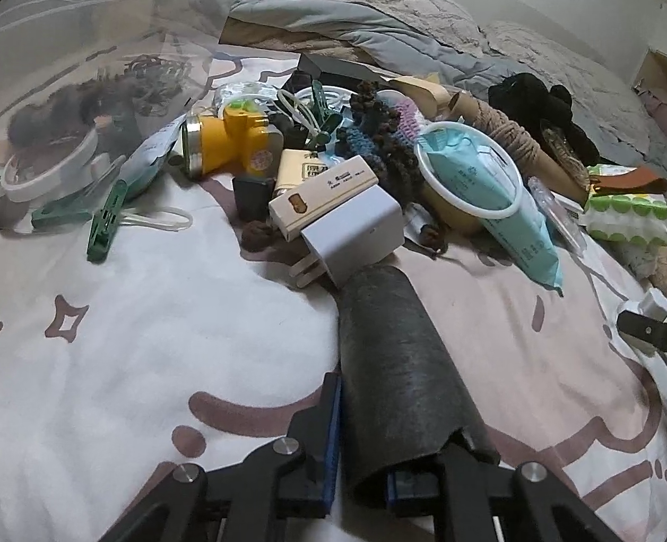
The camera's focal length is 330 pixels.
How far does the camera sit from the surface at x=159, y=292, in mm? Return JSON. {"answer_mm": 138}
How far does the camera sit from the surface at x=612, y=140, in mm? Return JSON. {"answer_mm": 682}
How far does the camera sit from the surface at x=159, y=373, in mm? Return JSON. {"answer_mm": 109}
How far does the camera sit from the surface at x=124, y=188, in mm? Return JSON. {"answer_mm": 166}
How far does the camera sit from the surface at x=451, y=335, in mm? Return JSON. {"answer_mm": 148}
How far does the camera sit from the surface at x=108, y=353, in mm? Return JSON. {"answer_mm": 108}
